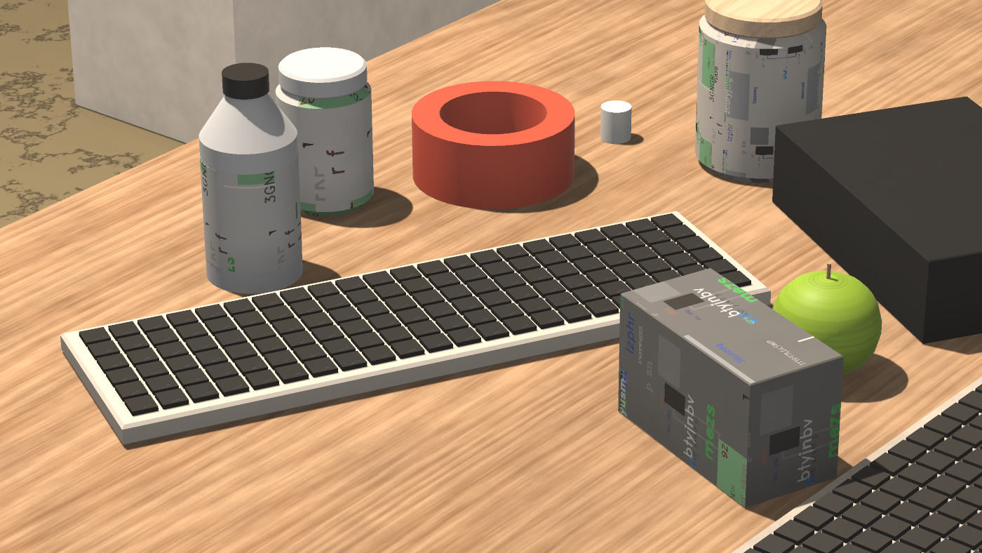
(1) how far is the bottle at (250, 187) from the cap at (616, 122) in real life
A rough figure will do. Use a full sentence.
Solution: A string stretched from the cap at (616, 122) to the bottle at (250, 187) would measure 1 ft.
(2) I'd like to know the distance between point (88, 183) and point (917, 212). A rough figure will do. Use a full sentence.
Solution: Point (88, 183) and point (917, 212) sit about 9 ft from each other.
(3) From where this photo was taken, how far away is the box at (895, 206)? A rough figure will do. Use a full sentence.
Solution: As far as I can tell, the box at (895, 206) is 6 ft from the camera.
